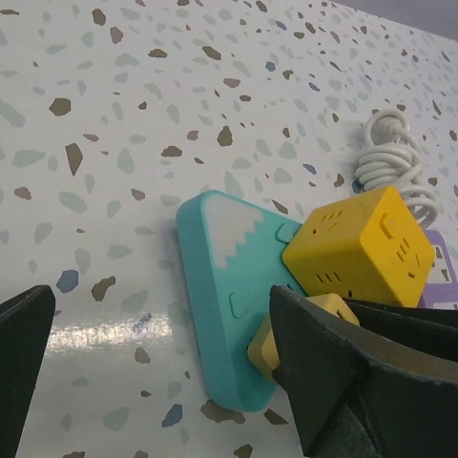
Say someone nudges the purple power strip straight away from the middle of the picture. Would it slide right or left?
right
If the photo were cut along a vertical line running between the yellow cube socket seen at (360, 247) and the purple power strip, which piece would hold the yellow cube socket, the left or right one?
left
